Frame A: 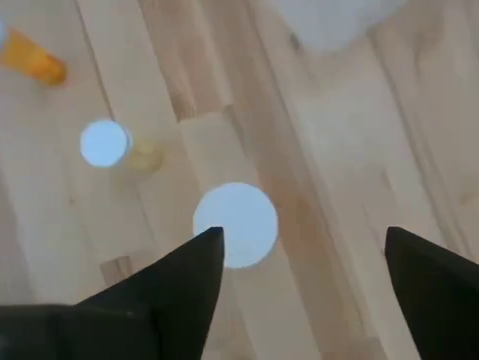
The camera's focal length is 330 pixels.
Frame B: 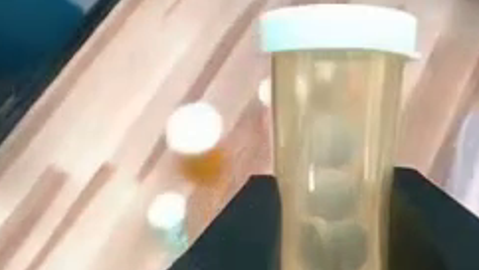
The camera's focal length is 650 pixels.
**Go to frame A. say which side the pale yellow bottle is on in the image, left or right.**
Left.

